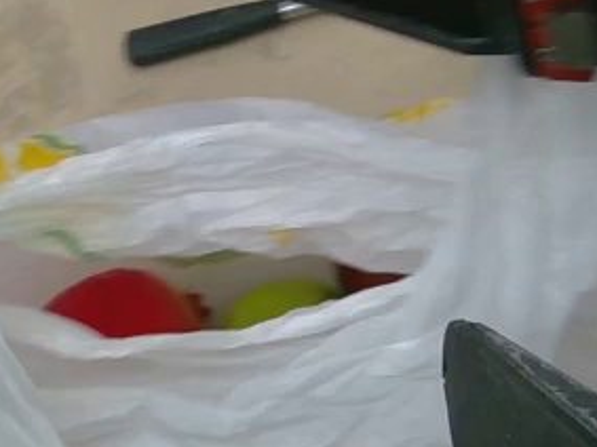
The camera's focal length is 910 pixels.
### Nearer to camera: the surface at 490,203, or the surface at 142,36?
The surface at 490,203.

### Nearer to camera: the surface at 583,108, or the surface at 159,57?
The surface at 583,108.

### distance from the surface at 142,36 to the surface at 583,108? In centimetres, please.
31.4 centimetres.

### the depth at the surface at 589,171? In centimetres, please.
16.2 centimetres.

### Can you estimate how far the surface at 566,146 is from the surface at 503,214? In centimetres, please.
1.6 centimetres.

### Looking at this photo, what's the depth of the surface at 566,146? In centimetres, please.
16.1 centimetres.

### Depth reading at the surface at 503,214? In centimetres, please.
16.4 centimetres.

